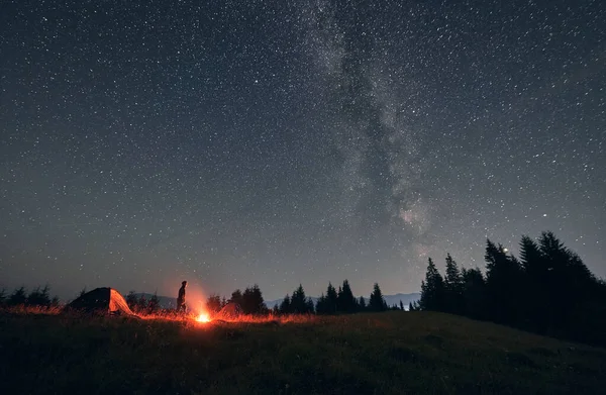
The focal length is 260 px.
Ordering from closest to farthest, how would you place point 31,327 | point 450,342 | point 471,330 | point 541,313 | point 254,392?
point 254,392
point 31,327
point 450,342
point 471,330
point 541,313

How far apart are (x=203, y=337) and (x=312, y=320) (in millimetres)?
7992

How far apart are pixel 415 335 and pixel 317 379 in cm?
839

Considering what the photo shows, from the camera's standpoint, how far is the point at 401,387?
20.8ft

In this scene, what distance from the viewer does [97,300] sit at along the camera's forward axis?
1238 centimetres

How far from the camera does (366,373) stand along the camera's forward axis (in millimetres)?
6805

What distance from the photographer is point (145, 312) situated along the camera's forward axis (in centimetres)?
1333

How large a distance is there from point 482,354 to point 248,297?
5892 cm

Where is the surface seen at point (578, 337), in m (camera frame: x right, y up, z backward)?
(27.40, -13.97, -26.22)

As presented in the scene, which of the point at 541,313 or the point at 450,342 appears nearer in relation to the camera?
the point at 450,342

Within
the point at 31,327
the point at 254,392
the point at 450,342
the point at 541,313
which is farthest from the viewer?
the point at 541,313

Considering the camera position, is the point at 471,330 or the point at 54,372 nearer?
the point at 54,372

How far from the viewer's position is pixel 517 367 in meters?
9.55

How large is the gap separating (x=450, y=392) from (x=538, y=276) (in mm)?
41035

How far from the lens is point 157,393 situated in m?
5.54

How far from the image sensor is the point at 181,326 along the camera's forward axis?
9102mm

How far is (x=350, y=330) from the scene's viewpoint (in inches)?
455

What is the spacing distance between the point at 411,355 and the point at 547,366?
624 centimetres

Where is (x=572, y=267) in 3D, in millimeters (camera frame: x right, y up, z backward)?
(34329, -8888, -33594)

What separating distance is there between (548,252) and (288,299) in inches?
2395

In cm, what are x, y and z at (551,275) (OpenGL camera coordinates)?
(3246, -1014, -3434)

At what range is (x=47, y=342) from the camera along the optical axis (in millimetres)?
6738
